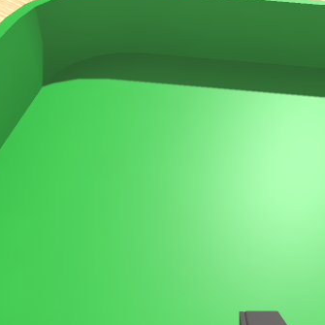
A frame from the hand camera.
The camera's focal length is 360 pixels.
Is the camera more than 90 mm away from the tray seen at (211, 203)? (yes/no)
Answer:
Yes.
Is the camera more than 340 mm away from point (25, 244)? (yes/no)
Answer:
No.
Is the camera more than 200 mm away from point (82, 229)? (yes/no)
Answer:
No.
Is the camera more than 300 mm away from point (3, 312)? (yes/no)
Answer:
No.
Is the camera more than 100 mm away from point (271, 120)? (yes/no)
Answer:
Yes.
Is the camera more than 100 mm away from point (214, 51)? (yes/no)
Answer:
Yes.
